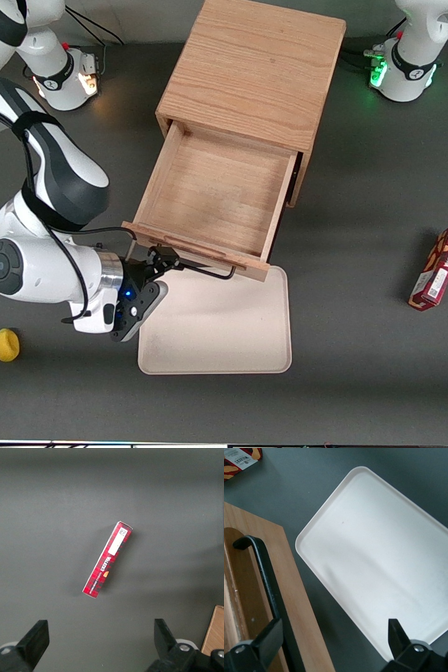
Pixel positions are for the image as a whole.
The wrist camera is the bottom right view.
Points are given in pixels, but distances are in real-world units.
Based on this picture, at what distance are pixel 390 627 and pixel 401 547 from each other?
0.892 ft

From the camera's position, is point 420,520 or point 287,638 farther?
point 420,520

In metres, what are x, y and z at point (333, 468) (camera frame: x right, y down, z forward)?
(-0.005, -0.233, 0.455)

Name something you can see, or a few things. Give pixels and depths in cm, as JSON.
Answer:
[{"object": "handle", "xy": [268, 579], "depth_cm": 21.9}, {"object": "tray", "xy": [393, 555], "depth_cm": 37.5}]

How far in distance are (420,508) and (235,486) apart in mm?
588

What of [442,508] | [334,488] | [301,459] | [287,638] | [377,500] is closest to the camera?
[287,638]

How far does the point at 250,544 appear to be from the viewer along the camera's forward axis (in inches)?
9.37

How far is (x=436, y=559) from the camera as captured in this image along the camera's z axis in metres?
0.338

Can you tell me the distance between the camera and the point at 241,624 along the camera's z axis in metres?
0.199

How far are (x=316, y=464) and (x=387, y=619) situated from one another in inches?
16.77

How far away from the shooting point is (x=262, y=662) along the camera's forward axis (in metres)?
0.108

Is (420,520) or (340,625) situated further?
(340,625)

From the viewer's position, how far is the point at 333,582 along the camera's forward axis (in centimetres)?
43.1

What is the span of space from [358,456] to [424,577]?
320 mm

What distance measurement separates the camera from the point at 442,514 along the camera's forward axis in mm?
339

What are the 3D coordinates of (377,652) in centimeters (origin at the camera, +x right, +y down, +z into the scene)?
(8.9, 19.7, 37.6)

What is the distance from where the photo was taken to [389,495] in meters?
0.388

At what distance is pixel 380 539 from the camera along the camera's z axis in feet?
1.282
